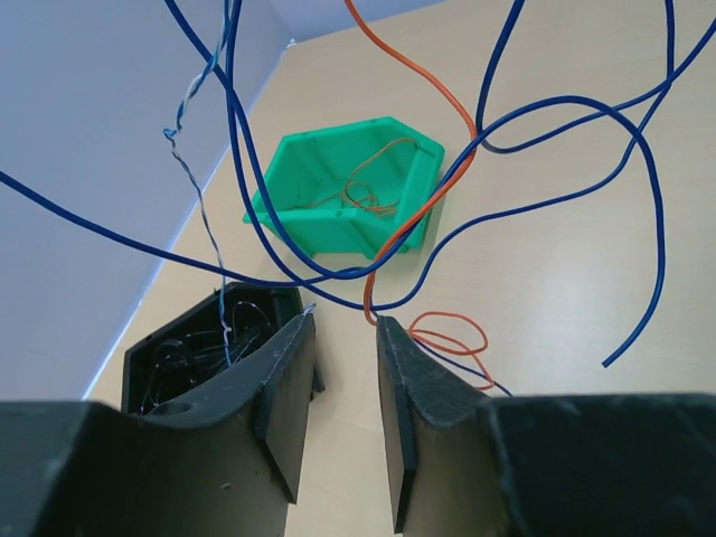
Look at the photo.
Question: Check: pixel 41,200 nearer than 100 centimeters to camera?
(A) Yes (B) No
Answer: A

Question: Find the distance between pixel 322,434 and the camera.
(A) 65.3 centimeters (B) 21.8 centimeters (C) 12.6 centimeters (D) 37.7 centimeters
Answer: D

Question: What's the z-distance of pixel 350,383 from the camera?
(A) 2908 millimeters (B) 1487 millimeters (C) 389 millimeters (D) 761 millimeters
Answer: C

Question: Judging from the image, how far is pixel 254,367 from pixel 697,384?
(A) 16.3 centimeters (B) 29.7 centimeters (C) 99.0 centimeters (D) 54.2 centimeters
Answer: B

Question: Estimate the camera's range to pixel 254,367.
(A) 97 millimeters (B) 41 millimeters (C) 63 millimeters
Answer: A

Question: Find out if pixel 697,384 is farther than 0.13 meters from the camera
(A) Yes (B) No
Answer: A

